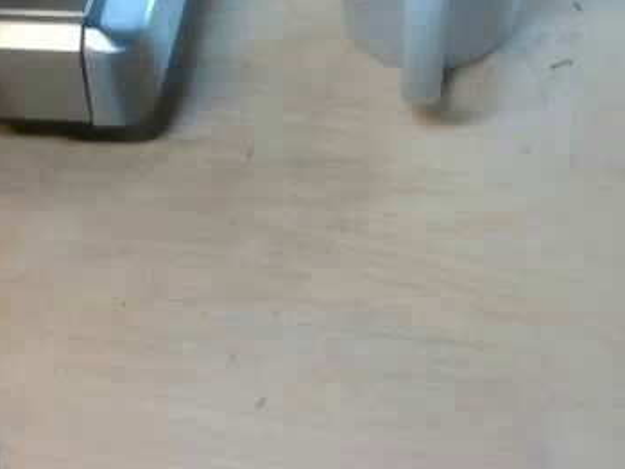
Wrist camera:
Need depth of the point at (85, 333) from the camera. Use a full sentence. Looking through the camera, the point at (85, 333) is about 0.418 metres away.
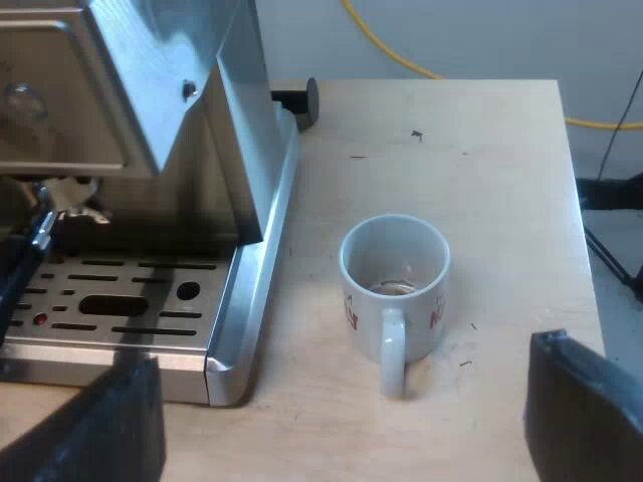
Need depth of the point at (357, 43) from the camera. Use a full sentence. Looking through the camera, the point at (357, 43) is about 1.219 metres away.
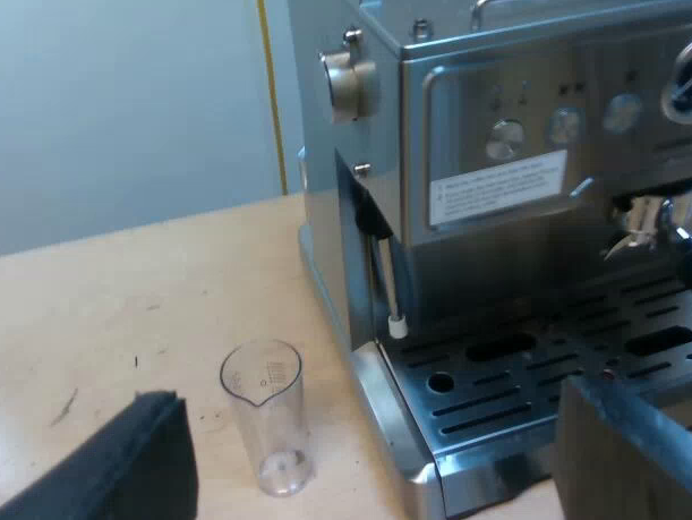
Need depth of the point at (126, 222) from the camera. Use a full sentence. Looking through the camera, the point at (126, 222) is about 1.200 metres away.
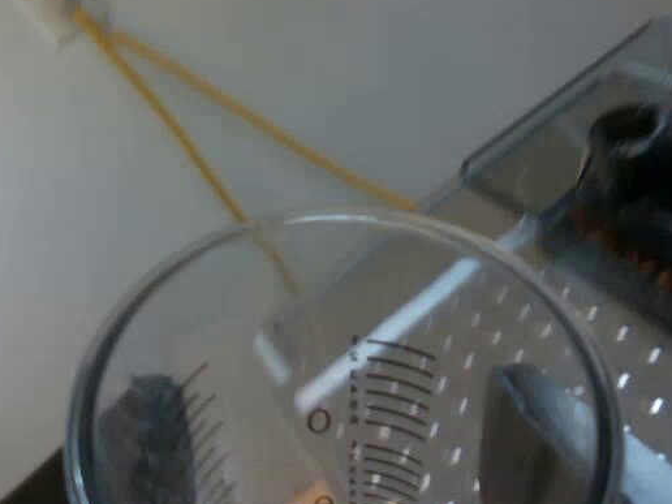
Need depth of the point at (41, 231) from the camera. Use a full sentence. Looking through the camera, the point at (41, 231) is about 1.029 metres away.
